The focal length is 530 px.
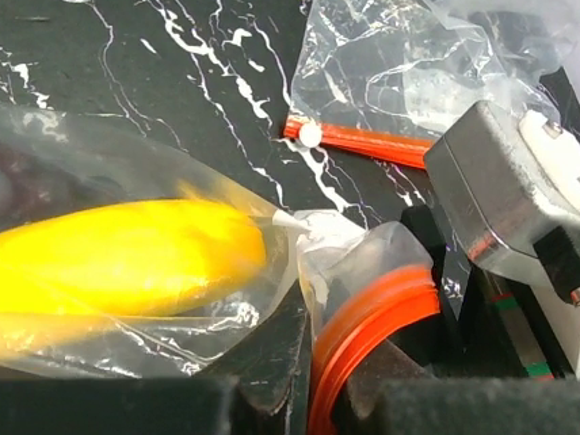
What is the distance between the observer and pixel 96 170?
10.51 inches

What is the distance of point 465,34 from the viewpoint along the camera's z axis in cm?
36.5

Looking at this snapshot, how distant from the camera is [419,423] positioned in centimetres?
3.1

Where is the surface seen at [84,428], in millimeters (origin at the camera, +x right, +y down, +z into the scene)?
(-12, 13, 32)

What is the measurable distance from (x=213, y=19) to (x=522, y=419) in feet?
1.070

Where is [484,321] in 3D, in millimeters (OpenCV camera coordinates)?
(64, 34, 169)

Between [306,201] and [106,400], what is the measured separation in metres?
0.308

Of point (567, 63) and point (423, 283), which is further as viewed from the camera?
point (567, 63)

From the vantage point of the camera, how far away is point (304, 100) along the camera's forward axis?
0.342m

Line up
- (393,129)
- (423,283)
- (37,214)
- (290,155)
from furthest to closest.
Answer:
1. (393,129)
2. (290,155)
3. (37,214)
4. (423,283)

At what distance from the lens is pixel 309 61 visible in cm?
34.5

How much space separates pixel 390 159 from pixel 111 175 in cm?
19.8

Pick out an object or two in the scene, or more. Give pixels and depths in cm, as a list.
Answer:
- yellow banana (80, 263): 21.9 cm
- orange zip strip (358, 324): 9.9 cm

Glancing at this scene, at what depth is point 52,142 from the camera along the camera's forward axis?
0.258 m

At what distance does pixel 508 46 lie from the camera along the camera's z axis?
38.4 cm

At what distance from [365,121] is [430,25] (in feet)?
0.260

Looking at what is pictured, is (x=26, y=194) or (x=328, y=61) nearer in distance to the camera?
(x=26, y=194)

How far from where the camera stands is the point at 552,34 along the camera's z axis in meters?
0.384
